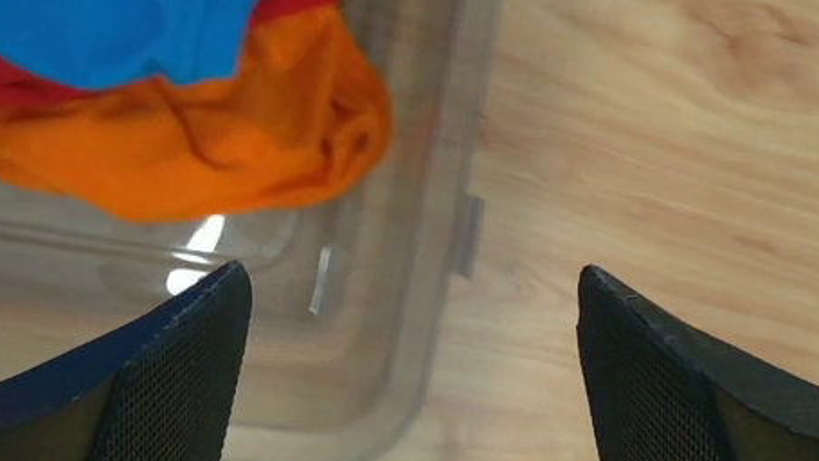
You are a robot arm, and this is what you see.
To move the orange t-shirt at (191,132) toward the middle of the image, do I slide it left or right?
Right.
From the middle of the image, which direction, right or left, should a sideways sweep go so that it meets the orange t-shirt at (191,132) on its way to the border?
Left.
